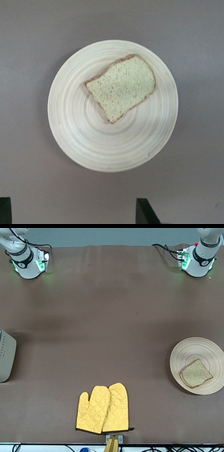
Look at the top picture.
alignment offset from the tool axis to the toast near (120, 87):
8.8 centimeters right / 13.2 centimeters up
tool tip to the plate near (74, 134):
35.2 centimeters
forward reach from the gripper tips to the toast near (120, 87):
33.7 centimeters
